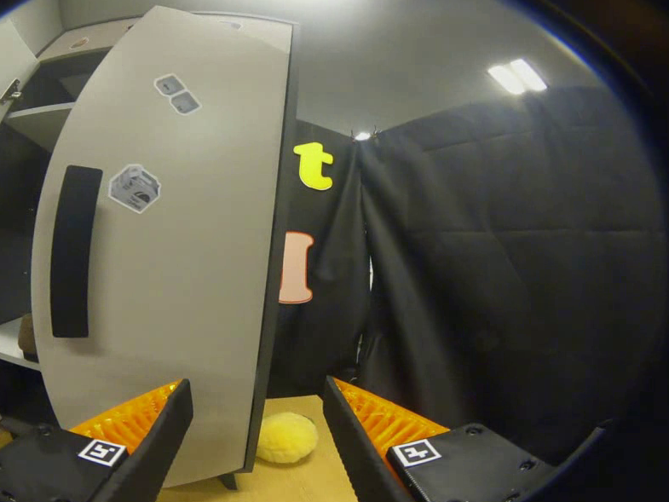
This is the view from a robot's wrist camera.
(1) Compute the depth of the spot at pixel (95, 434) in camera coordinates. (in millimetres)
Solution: 48 mm
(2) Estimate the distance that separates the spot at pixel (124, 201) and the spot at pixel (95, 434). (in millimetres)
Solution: 205 mm
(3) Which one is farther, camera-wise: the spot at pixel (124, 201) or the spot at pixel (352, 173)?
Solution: The spot at pixel (352, 173)
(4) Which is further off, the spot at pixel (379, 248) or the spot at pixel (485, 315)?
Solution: The spot at pixel (379, 248)
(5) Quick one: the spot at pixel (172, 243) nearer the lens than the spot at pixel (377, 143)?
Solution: Yes
